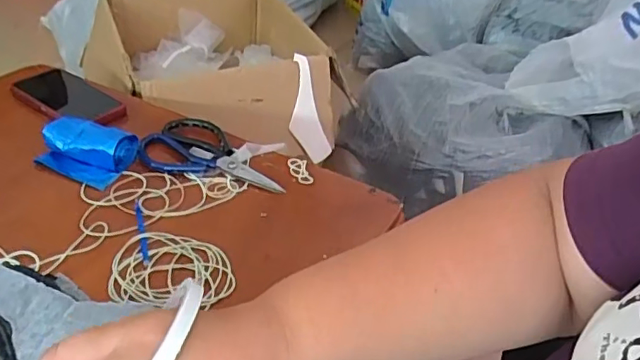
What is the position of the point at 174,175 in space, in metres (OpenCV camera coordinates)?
(-0.167, -0.005, 0.631)

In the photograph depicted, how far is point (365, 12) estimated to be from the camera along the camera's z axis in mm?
1762

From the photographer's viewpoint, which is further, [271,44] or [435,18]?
[435,18]

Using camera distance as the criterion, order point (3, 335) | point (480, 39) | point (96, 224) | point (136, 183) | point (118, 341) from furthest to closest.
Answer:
point (480, 39), point (136, 183), point (96, 224), point (3, 335), point (118, 341)

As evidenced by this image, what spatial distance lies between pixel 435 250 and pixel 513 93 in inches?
32.23

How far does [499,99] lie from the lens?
103.4cm

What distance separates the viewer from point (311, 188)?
62.5cm

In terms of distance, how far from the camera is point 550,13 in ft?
4.558

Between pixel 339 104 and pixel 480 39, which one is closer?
pixel 339 104

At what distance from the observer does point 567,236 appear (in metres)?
0.308

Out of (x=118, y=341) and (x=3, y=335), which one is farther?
(x=3, y=335)

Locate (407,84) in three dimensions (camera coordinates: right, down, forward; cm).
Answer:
(17.1, -18.7, 108.8)

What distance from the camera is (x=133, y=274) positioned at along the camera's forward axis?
1.656 ft

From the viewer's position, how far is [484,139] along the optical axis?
0.988 meters

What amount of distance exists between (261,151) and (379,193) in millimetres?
159

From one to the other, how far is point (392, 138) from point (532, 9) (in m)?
0.655

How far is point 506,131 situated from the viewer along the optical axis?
1.077 metres

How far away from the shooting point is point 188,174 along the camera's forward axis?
0.636 meters

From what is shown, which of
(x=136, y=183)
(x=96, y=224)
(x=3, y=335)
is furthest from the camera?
(x=136, y=183)

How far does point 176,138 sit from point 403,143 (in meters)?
0.477

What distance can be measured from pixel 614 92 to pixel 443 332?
0.775m

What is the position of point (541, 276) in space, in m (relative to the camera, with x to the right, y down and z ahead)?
(0.124, 0.054, 0.313)

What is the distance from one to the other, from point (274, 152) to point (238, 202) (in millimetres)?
108
